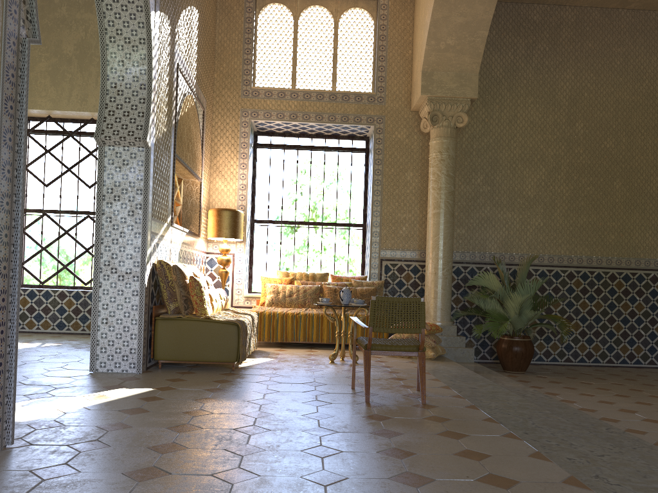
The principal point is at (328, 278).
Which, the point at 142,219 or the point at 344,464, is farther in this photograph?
the point at 142,219

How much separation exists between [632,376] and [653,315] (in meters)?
2.22

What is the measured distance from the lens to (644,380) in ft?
36.9

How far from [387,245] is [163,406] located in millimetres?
8006

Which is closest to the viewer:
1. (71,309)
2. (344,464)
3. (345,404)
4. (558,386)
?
(344,464)

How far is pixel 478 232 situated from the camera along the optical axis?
42.8ft

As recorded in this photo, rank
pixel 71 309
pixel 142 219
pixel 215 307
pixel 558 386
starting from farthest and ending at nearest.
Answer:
1. pixel 71 309
2. pixel 558 386
3. pixel 215 307
4. pixel 142 219

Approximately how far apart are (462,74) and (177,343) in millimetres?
8151

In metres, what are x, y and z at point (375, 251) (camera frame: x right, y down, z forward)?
(1.06, -0.60, 12.94)

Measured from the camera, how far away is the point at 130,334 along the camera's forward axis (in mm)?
7765

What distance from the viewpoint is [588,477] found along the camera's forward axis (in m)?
4.07

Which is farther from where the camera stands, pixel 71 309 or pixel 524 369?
pixel 71 309

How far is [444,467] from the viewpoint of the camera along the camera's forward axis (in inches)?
165

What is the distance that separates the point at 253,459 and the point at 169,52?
6.87 metres

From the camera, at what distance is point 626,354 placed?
13.2 m

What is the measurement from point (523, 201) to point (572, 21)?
14.2ft

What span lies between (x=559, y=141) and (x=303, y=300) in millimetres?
6984

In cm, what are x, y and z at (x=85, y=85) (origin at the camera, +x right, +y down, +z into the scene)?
(-543, -432, 1271)

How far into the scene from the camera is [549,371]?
12111 mm

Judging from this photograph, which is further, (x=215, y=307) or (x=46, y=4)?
(x=46, y=4)

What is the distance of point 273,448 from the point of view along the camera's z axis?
4.52m

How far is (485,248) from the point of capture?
1305 centimetres

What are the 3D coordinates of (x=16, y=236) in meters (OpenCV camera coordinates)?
(-2.37, -0.32, 4.32)
